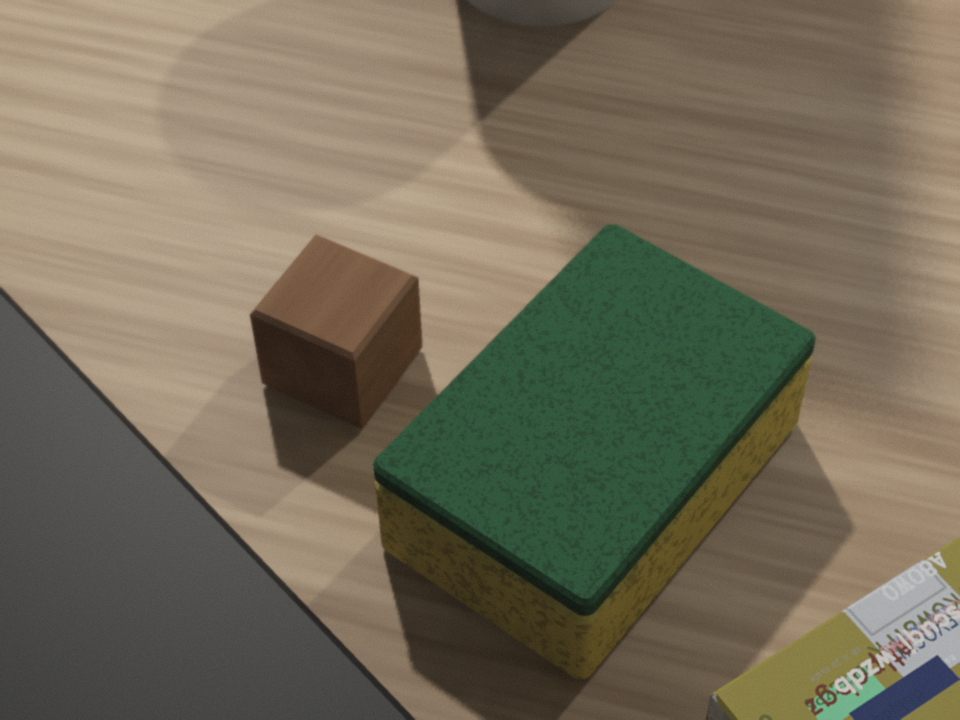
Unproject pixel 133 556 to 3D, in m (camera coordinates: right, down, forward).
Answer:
(-0.074, 0.042, 0.378)

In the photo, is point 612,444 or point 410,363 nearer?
point 612,444

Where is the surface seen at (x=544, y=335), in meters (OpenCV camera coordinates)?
(0.014, -0.005, 0.387)

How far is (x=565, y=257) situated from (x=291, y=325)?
3.23 inches

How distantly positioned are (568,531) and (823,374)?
0.096 m

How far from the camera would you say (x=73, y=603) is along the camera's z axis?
1.219ft

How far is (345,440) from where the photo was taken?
411 mm

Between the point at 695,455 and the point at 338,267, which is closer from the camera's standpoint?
the point at 695,455

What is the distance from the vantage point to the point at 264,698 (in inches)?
14.07

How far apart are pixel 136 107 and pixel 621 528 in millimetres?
201

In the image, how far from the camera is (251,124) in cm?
47.6

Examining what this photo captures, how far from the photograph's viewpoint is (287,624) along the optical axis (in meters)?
0.368

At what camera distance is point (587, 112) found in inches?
18.78

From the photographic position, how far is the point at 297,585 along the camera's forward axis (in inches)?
15.25

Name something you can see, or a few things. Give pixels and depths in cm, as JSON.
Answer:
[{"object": "cube", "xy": [338, 330], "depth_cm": 39.6}]

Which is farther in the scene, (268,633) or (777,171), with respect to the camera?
(777,171)

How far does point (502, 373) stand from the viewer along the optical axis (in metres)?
0.381

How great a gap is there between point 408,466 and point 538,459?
0.027 m
